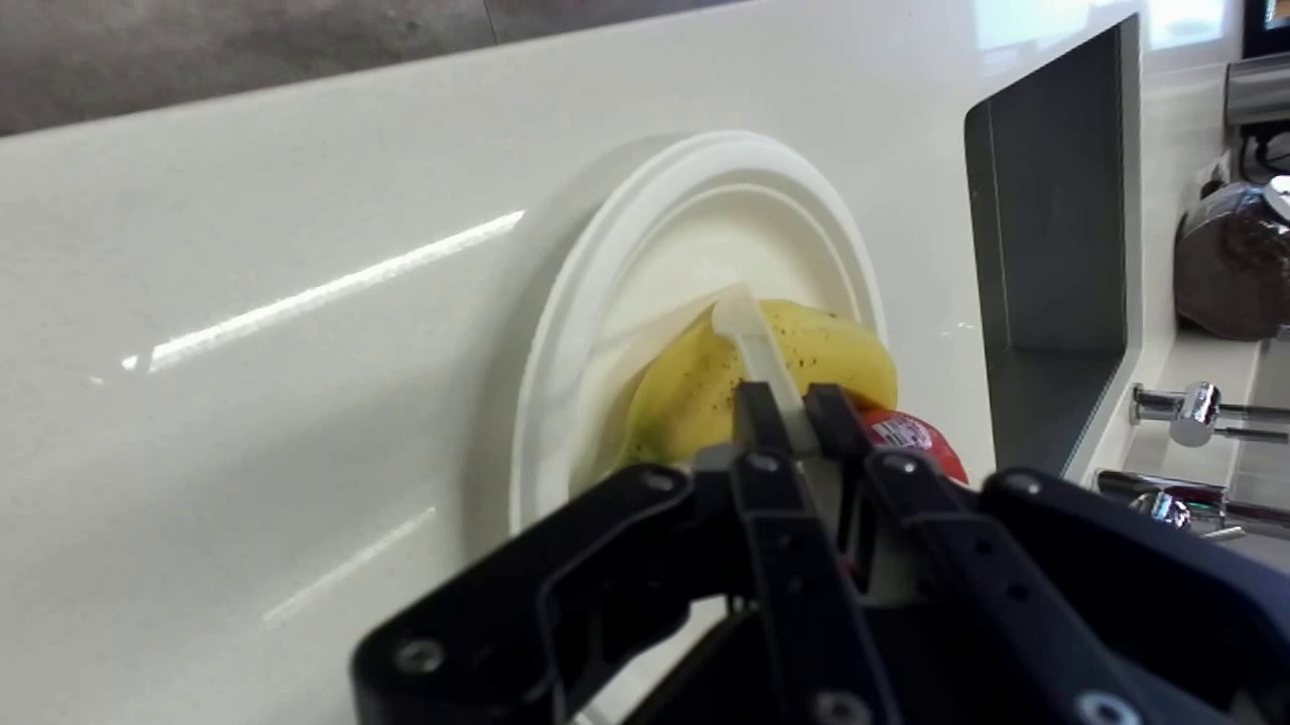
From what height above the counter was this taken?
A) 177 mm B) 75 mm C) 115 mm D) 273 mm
A

